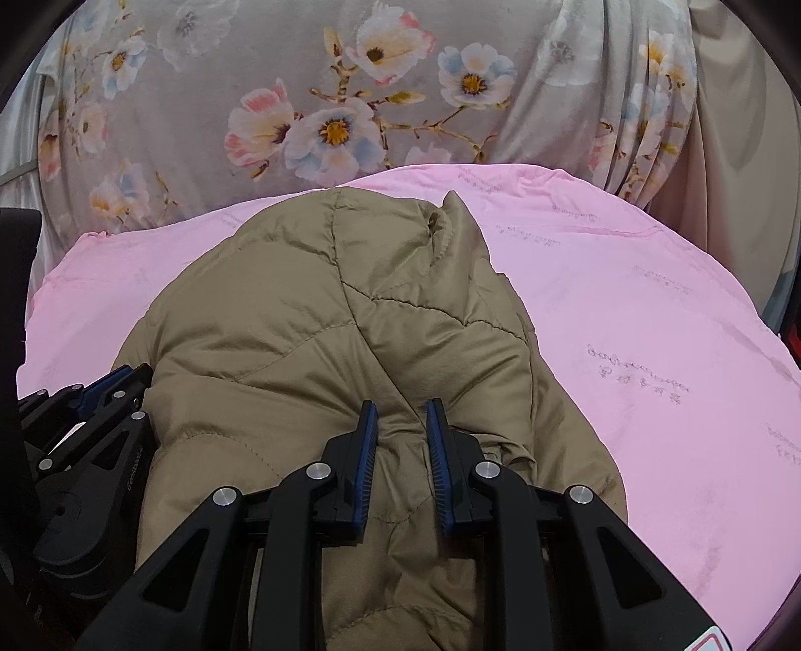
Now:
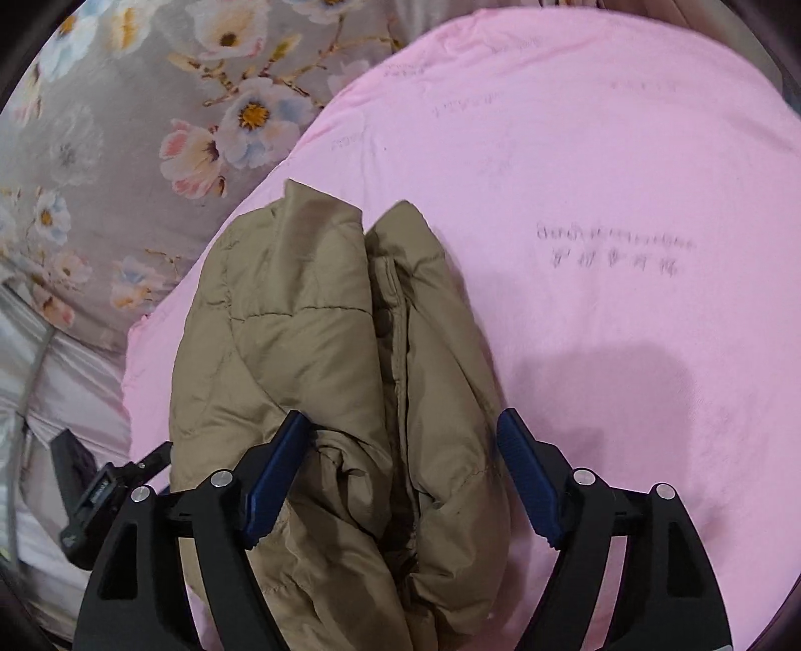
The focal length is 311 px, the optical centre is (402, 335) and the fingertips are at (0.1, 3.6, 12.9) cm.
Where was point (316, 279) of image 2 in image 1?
[482, 299]
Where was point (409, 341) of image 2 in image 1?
[541, 378]
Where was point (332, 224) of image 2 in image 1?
[477, 255]
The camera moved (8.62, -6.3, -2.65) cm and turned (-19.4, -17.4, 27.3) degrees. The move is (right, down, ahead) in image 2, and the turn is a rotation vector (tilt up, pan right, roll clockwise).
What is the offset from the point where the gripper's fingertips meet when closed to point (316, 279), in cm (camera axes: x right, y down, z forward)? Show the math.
In image 1: (482, 299)
Lens distortion: small
Without the rotation = (482, 299) rotated by (19.4, 17.4, -27.3) degrees = (548, 103)
Parallax in x = 548 − 316 = 232 px
Pixels from centre = 548 − 402 = 146 px
Depth = (focal length × move right − pixels from centre × move ahead) ÷ parallax = (311 × 8.62 − 146 × (-2.65)) ÷ 232 = (2680.82 − (-386.9)) ÷ 232 = 3067.72 ÷ 232 = 13.2 cm
Right of the camera ≈ -3.8 cm
Down from the camera ≈ -2.5 cm
From the fingertips = (right, down, depth) − fingertips = (-3.8, -2.5, 13.2) − (0.1, 3.6, 12.9) = (-3.9, -6.1, 0.3) cm
Is that point where the fingertips would close? no
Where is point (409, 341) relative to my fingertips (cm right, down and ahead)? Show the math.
In image 1: (541, 378)
Lens distortion: small
Without the rotation = (541, 378) rotated by (19.4, 17.4, -27.3) degrees = (664, 156)
Parallax in x = 664 − 409 = 255 px
Pixels from centre = 664 − 402 = 262 px
Depth = (focal length × move right − pixels from centre × move ahead) ÷ parallax = (311 × 8.62 − 262 × (-2.65)) ÷ 255 = (2680.82 − (-694.3)) ÷ 255 = 3375.12 ÷ 255 = 13.2 cm
Right of the camera = (x − centre x) × depth ÷ focal length = (409 − 402) × 13.2 ÷ 311 = 0.3 cm
Down from the camera = (y − centre y) × depth ÷ focal length = (341 − 335) × 13.2 ÷ 311 = 0.3 cm
From the fingertips = (right, down, depth) − fingertips = (0.3, 0.3, 13.2) − (0.1, 3.6, 12.9) = (0.2, -3.3, 0.3) cm
Is that point where the fingertips would close? no
